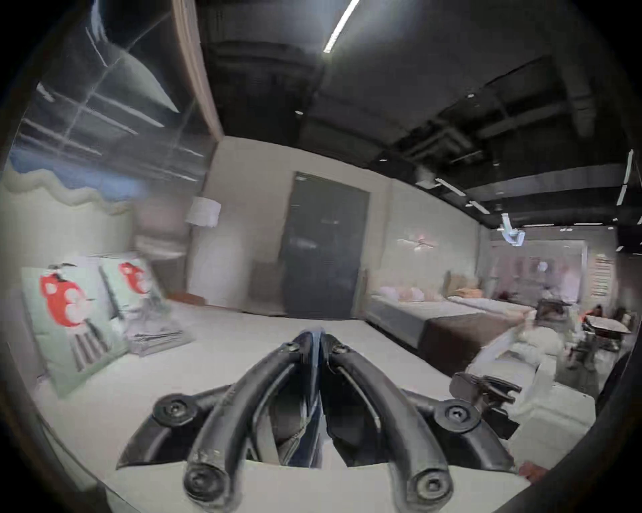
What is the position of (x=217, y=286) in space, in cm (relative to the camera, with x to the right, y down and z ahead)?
(-155.9, 45.6, 255.6)

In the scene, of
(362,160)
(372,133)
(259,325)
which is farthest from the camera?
(362,160)

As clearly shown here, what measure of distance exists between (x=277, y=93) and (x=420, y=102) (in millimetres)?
2533

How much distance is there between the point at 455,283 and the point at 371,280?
8.759 feet

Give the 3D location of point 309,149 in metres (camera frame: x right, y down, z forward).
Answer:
(-0.203, -1.816, 2.902)

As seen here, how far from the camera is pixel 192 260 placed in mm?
2425

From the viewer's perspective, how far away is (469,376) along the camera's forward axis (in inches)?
6.92

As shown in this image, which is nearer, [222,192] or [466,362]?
[466,362]

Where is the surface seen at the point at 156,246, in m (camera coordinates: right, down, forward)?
(-1.689, -0.096, 1.472)

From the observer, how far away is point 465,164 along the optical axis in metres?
3.156

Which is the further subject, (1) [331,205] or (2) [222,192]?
(1) [331,205]

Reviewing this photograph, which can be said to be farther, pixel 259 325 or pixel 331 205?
pixel 331 205

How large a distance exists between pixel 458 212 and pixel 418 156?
206.2 cm

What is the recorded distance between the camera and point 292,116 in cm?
281.8

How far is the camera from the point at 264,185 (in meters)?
2.767

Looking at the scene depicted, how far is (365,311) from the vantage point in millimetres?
3103

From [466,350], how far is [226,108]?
4.820m

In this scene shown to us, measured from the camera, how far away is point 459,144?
265.8 centimetres

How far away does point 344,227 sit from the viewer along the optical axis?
10.470ft

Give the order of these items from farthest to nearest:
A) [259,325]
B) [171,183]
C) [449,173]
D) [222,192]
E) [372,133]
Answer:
[449,173], [222,192], [372,133], [171,183], [259,325]

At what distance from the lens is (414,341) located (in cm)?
191.3

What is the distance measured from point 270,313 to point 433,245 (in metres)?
3.784

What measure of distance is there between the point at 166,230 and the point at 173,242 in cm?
27.9
